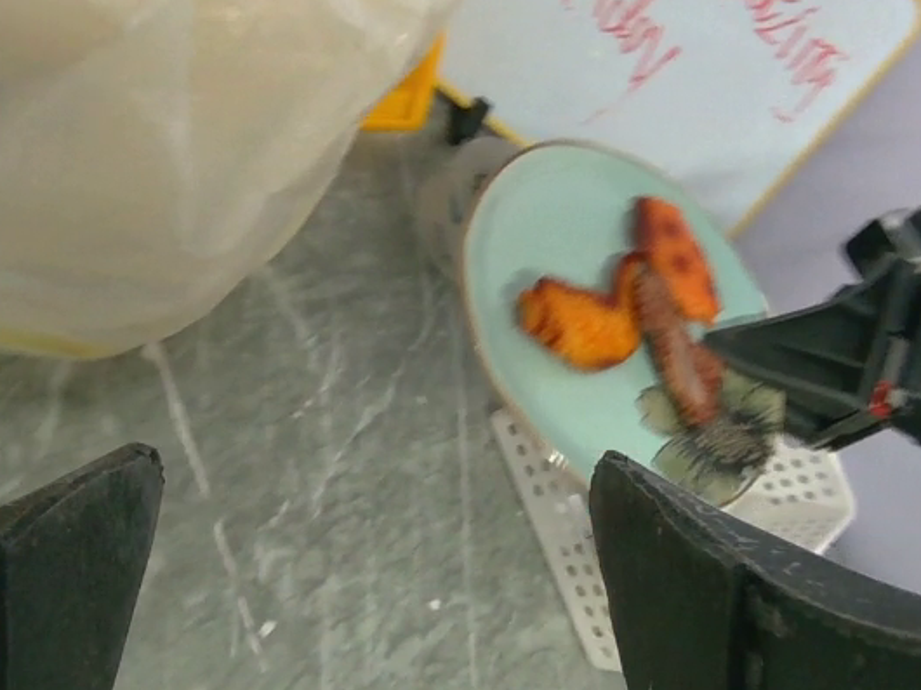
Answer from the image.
The approach-axis offset between the TCP and the food at (668, 245) is 8.5 inches.
Depth-wise, along the approach, the plate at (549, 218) lies in front of the fingers by 8.4 inches.
To center on the plate, the arm must translate right.
